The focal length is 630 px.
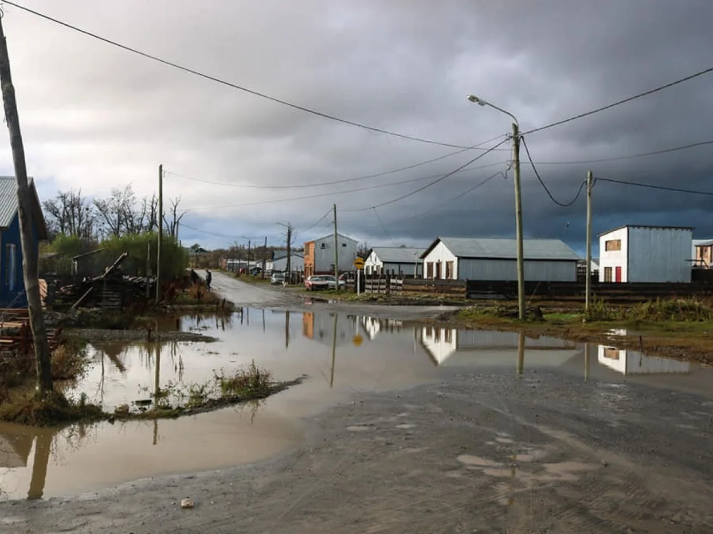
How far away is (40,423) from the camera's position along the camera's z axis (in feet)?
27.8

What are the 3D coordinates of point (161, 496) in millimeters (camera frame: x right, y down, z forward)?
(-1851, 2180, 5966)

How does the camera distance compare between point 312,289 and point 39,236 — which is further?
point 312,289

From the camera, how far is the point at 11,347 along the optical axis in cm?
1242

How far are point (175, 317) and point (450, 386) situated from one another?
62.2 feet

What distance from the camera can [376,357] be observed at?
53.2 feet

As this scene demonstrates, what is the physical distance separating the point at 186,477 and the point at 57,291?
25.9m

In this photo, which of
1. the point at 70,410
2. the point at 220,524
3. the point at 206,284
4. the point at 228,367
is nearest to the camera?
the point at 220,524

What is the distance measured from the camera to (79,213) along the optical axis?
254 ft

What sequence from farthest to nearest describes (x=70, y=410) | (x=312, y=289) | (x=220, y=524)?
(x=312, y=289)
(x=70, y=410)
(x=220, y=524)

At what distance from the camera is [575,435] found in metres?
8.35

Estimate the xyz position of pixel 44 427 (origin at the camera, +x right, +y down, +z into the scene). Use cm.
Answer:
(-420, 216, 843)

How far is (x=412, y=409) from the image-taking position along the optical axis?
32.5 feet

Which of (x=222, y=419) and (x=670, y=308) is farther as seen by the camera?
(x=670, y=308)

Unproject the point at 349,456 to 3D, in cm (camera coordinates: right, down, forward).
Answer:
(-8, 220, 734)

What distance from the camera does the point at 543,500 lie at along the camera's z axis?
5.89 metres

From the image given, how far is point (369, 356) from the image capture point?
53.8 feet

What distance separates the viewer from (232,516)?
17.8 feet

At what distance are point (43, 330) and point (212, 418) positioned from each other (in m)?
2.84

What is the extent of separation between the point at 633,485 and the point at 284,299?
4218 cm

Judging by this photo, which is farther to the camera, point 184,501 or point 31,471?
point 31,471

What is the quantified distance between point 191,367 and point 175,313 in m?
17.5

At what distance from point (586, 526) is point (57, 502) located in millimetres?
4705
